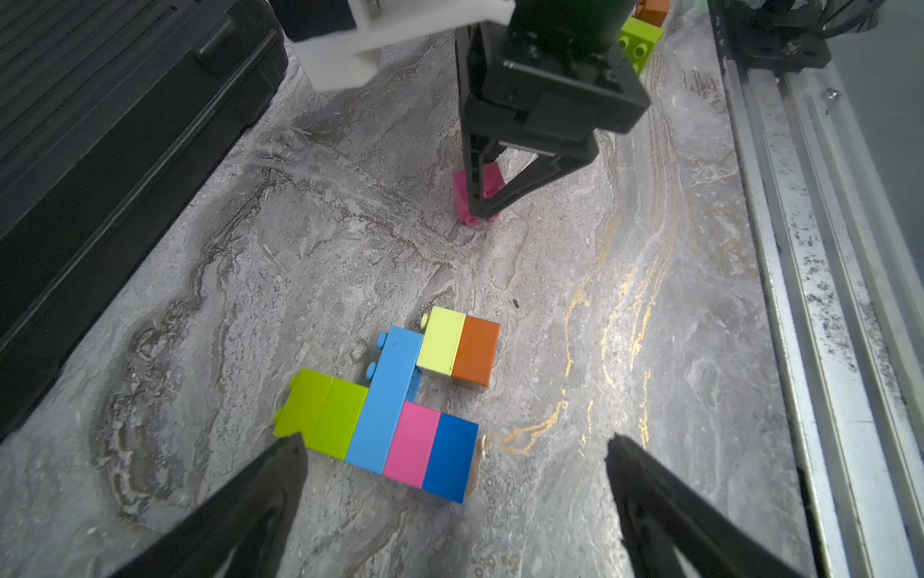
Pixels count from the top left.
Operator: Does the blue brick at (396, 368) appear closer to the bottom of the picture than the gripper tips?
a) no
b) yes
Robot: a
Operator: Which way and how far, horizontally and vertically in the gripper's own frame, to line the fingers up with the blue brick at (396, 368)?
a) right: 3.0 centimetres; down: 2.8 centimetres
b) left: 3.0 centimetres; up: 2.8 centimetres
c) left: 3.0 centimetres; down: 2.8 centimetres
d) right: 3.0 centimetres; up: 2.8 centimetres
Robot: c
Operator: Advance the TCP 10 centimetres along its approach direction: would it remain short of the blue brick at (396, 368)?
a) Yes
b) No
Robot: b
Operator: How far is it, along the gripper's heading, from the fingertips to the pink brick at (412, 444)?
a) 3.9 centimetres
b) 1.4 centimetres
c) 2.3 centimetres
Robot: a
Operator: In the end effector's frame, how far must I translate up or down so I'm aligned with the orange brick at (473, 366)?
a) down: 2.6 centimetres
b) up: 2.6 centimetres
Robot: a
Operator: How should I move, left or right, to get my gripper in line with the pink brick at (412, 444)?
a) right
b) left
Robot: b
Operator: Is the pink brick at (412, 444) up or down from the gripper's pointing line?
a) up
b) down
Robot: b
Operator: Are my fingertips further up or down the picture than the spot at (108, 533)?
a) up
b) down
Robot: a
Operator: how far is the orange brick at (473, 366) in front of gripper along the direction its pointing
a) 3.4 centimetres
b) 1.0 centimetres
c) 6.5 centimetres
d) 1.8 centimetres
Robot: c
